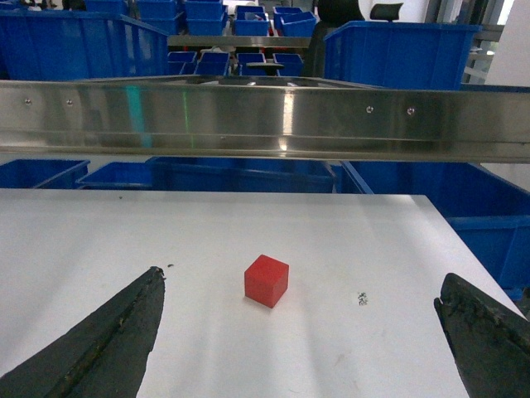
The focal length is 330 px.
- depth at the magnetic block near 267,281: 33.1 centimetres
- width of the magnetic block near 267,281 in scene: 5.0 centimetres
